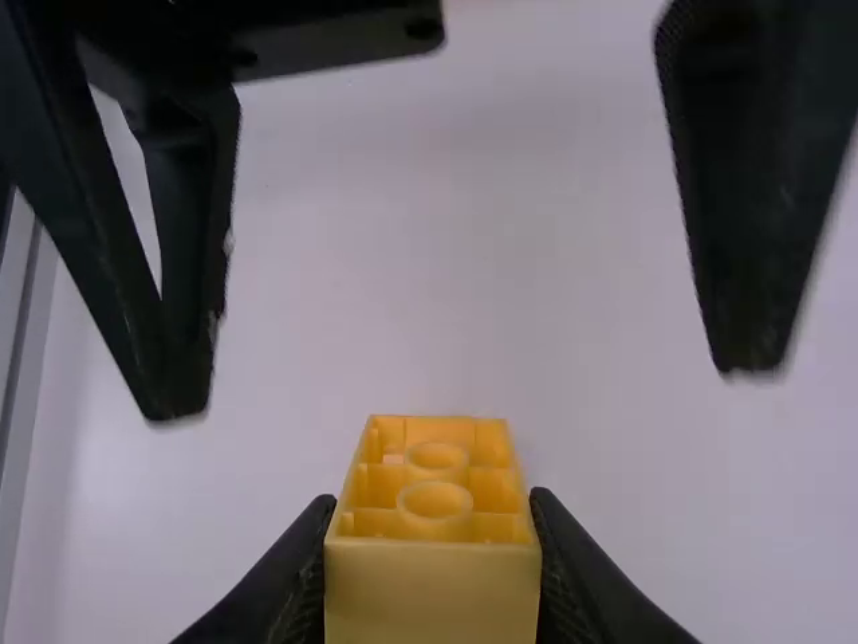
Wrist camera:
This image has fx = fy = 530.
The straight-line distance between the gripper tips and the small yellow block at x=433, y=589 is 2.1 cm.
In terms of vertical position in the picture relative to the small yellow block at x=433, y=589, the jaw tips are further up.
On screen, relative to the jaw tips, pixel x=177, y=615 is lower.
